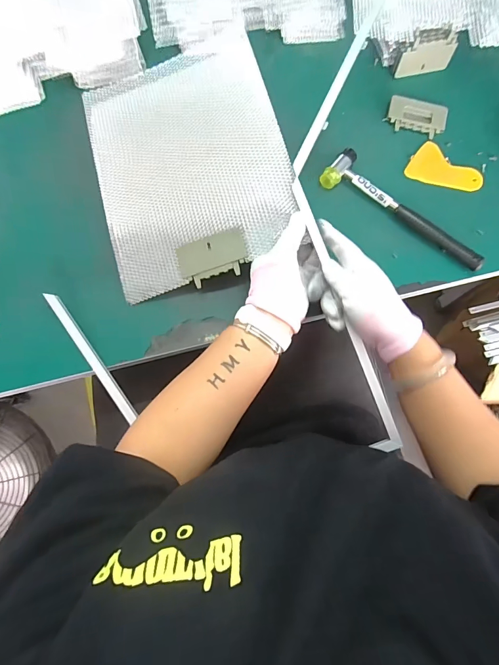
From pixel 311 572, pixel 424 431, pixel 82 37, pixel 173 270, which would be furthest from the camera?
pixel 82 37

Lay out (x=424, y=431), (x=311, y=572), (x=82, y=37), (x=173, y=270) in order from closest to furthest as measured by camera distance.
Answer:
(x=311, y=572) → (x=424, y=431) → (x=173, y=270) → (x=82, y=37)

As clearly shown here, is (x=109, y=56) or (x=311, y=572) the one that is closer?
(x=311, y=572)

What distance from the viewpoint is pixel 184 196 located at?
48.9 cm

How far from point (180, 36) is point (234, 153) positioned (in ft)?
0.767

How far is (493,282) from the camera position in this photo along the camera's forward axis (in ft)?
3.452

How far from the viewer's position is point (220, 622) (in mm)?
194

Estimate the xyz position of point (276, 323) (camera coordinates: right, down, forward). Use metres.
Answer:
(0.029, -0.010, 0.408)

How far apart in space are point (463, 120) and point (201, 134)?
0.395 metres

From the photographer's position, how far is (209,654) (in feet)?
0.594

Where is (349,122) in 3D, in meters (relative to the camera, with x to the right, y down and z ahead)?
(0.151, -0.317, 0.566)

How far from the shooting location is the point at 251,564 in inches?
8.87

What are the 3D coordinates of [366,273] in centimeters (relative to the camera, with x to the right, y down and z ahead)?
(13.1, -6.7, 42.3)

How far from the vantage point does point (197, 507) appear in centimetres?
26.9

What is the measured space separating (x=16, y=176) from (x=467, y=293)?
1.175 metres

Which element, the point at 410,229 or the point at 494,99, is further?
the point at 494,99

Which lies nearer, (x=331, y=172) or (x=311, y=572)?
(x=311, y=572)

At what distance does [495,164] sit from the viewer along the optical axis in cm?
54.3

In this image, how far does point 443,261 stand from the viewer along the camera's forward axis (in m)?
0.502

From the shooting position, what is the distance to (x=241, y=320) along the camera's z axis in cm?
40.1

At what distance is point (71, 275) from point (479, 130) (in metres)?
0.622

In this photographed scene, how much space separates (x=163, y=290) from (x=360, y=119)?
1.292 ft

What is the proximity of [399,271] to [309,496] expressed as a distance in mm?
350
